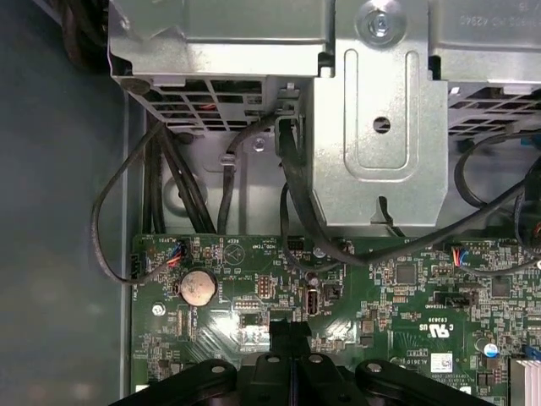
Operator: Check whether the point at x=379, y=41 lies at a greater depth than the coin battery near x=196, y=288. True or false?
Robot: false
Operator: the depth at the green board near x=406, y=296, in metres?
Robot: around 0.200 metres
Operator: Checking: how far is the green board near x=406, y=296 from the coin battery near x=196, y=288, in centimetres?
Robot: around 12.5 centimetres
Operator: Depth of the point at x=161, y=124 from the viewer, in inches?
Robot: around 7.3 inches
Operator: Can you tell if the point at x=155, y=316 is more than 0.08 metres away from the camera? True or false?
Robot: true
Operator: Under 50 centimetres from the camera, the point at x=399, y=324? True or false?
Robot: true
